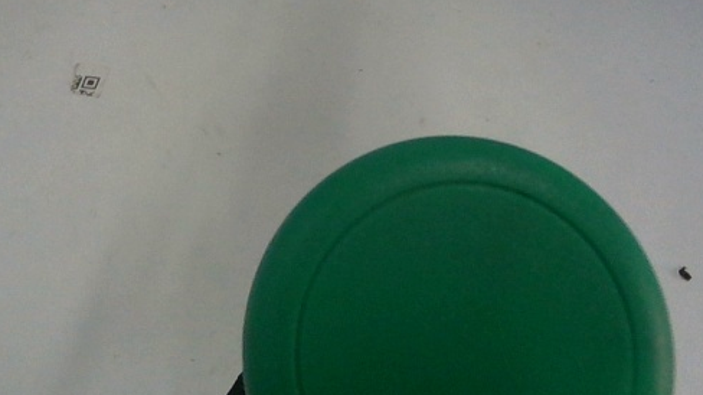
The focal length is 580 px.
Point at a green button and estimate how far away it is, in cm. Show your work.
Location: (457, 333)
Endpoints: (245, 327), (667, 327)
Span in the image = 667 − 245 = 422 px
True span ≈ 4.7 cm
Distance from the camera = focal length × true span ÷ span in the image = 580 × 4.7 ÷ 422 = 6.5 cm
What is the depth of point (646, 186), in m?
0.282
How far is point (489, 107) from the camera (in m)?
0.297
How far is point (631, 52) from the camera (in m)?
0.325
